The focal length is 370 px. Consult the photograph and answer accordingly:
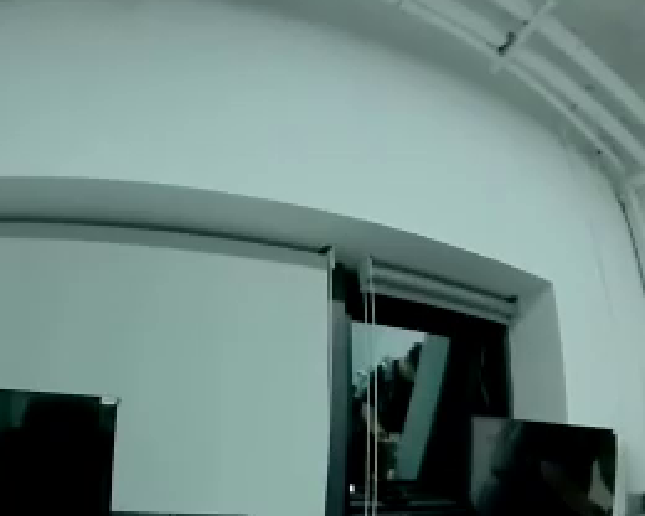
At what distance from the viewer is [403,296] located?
1.33 meters

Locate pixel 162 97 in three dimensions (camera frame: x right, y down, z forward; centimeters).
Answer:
(-43.9, -50.1, 109.6)

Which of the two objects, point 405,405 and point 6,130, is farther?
point 405,405

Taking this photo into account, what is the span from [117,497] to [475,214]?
1.42 metres

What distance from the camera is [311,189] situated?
43.74 inches

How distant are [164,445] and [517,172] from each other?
68.35 inches

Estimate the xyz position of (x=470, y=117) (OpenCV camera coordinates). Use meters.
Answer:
(0.638, -0.625, 1.732)

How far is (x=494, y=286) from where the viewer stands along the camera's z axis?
145.5cm

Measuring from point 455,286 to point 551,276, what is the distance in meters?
0.42

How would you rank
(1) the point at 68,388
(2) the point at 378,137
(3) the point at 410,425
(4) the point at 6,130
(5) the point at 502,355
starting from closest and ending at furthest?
(1) the point at 68,388
(4) the point at 6,130
(3) the point at 410,425
(2) the point at 378,137
(5) the point at 502,355

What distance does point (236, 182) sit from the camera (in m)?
1.02

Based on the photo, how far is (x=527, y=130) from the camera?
1.98 meters

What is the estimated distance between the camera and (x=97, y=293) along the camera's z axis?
866mm

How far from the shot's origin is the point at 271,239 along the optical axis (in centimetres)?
115.6

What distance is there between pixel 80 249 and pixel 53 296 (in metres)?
0.15

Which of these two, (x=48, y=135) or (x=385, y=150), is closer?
(x=48, y=135)

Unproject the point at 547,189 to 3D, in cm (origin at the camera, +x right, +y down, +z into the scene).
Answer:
(101.9, -36.0, 177.1)

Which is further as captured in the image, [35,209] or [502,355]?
[502,355]

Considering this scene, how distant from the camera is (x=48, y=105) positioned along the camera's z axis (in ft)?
3.11

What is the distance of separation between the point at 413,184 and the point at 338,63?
0.59 meters

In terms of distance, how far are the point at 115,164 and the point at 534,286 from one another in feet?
4.82

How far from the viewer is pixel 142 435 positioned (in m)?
0.74

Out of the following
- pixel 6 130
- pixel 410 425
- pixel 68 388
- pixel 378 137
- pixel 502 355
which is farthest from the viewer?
pixel 502 355
